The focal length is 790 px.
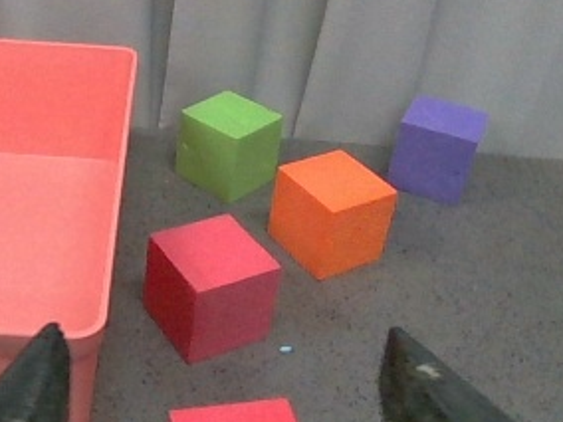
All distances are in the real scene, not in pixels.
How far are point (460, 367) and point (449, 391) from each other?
44.8 cm

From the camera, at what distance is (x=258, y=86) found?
727 millimetres

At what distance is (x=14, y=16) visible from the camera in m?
0.660

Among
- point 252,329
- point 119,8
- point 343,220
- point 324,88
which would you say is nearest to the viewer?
point 252,329

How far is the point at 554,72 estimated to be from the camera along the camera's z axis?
0.730 m

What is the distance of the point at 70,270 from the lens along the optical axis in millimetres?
529

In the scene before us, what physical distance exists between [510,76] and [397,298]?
10.53 inches

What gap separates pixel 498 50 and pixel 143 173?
0.322 meters

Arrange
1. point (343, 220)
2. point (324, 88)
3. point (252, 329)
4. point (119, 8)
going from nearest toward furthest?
point (252, 329) < point (343, 220) < point (119, 8) < point (324, 88)

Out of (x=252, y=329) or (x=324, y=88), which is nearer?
(x=252, y=329)

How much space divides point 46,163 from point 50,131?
2.7cm

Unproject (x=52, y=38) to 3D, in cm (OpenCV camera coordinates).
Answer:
(-20.1, -15.2, 67.5)

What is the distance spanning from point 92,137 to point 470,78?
337 millimetres

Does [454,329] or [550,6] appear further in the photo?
[550,6]

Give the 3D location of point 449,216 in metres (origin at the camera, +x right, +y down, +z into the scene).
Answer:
(0.132, 0.005, 0.673)

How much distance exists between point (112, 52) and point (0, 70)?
90 millimetres

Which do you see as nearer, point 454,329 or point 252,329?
point 252,329

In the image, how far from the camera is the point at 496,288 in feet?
1.964

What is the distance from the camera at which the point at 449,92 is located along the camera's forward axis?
74.2 centimetres

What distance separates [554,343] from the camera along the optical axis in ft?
1.830

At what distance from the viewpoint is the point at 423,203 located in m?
0.685

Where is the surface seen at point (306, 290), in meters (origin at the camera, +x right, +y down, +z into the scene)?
(0.016, 0.055, 0.561)

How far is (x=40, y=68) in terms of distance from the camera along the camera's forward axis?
0.602m
